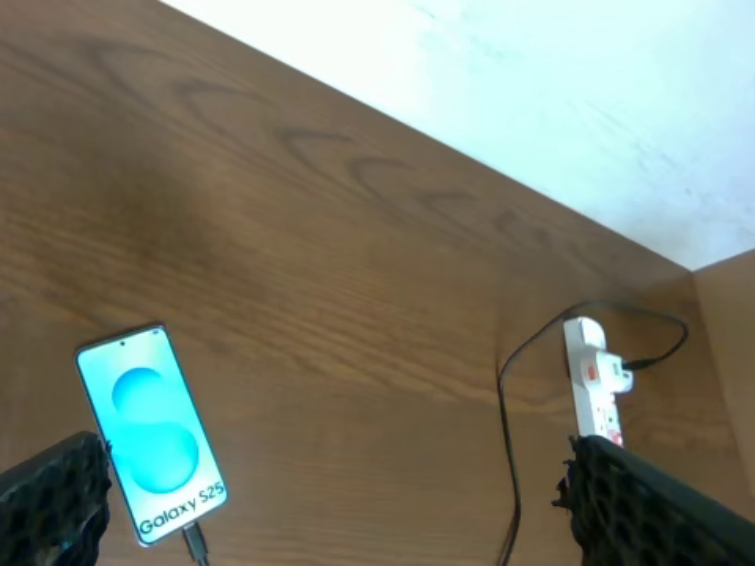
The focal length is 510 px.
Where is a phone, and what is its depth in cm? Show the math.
Location: (172, 486)
Opposite edges: (119, 335), (185, 524)
Apparent span = sqrt((185 - 119)^2 + (524 - 335)^2) = 200 px
Physical span ≈ 14.6 cm
Depth = focal length * physical span / apparent span = 510 * 14.6 / 200 = 37.2 cm
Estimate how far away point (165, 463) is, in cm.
37.2
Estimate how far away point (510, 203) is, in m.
0.740
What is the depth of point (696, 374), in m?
0.871
